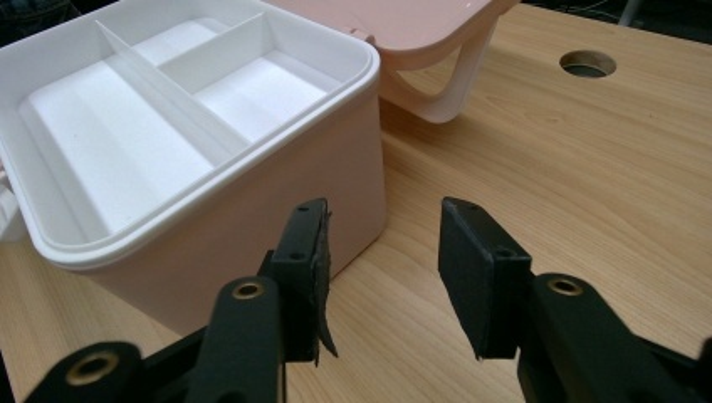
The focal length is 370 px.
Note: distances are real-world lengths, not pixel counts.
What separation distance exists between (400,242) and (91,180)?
0.606 feet

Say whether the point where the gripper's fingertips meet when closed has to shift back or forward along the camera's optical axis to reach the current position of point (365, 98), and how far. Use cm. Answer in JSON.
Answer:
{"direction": "forward", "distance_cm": 5.4}

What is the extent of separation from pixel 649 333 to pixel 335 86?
222 mm

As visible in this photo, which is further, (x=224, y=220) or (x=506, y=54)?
(x=506, y=54)

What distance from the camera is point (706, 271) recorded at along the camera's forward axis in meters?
0.218

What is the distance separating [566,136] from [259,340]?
315 mm

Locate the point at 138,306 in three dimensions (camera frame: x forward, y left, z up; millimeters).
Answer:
(150, 89, -43)

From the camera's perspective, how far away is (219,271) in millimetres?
161

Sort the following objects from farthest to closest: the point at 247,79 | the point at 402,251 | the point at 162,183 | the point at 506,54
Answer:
1. the point at 506,54
2. the point at 402,251
3. the point at 247,79
4. the point at 162,183

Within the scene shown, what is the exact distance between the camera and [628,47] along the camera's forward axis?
35.9cm

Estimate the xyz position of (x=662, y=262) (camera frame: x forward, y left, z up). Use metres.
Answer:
(0.224, -0.191, -0.037)

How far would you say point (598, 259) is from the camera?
23.1 centimetres

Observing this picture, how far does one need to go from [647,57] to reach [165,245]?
436 millimetres

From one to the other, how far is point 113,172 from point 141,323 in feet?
0.388

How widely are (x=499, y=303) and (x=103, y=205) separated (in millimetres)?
175

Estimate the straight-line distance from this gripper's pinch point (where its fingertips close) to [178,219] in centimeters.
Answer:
7.3

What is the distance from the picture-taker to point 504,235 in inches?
3.11

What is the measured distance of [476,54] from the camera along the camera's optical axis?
0.229 meters

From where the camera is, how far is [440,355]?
0.683ft

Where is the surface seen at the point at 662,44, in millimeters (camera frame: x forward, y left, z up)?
(356, -302, 155)

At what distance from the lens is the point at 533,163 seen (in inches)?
11.22

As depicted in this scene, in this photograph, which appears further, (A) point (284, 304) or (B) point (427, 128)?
(B) point (427, 128)

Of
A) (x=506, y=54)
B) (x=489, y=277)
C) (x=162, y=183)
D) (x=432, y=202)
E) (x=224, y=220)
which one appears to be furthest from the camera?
(x=506, y=54)

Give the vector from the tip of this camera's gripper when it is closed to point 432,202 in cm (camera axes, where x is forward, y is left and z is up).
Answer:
(16.3, -5.0, 0.8)

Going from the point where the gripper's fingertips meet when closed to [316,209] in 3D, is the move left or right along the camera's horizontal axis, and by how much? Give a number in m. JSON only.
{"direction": "left", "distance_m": 0.019}

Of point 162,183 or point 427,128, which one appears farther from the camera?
point 427,128

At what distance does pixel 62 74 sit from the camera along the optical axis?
0.249 metres
